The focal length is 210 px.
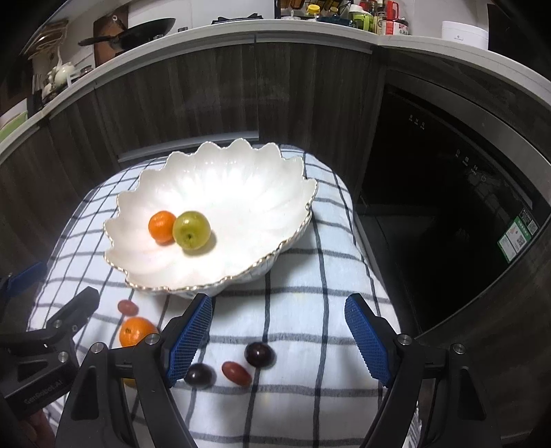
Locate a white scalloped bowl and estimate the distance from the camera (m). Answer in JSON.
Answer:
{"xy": [144, 261], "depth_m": 0.232}

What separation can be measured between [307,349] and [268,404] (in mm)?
66

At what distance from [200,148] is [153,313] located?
28.0 cm

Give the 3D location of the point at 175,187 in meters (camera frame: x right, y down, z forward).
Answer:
(-0.177, -0.085, 0.327)

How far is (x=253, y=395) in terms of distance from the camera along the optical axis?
0.492ft

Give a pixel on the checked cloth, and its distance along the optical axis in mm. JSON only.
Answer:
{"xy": [310, 310], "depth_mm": 207}

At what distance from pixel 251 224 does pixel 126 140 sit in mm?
709

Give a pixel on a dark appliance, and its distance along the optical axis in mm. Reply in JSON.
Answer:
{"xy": [447, 224], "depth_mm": 352}

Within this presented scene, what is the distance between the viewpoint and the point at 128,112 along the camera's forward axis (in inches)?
20.06

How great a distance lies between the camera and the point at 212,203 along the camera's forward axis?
1.060 ft

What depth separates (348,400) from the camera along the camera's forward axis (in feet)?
0.463

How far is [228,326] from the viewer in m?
0.200

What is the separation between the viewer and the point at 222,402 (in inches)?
5.72

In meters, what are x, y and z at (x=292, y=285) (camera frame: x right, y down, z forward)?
(0.016, 0.053, 0.228)

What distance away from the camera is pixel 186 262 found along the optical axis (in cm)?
24.6

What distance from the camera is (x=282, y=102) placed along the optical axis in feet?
1.885

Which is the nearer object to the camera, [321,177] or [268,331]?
[268,331]

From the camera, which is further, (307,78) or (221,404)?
(307,78)

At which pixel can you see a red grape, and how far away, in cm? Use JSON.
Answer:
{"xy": [127, 307], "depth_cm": 19.4}

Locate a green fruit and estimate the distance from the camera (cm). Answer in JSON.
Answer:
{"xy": [191, 230], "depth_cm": 23.3}

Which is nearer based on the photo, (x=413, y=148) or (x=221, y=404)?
(x=221, y=404)

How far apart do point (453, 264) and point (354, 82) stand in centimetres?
59.2
